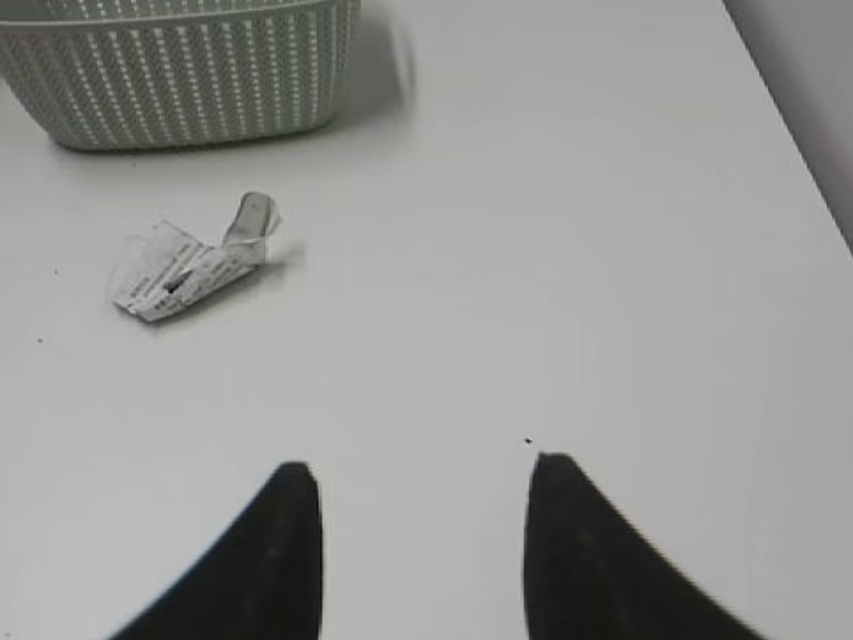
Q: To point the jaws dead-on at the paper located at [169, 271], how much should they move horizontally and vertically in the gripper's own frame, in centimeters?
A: left: 12.2 and down: 7.1
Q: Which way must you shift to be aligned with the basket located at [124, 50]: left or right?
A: left
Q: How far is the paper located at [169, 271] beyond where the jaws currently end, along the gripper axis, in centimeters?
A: 31.0
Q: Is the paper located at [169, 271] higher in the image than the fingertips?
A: yes
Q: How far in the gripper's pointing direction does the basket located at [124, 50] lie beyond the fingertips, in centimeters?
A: 36.9
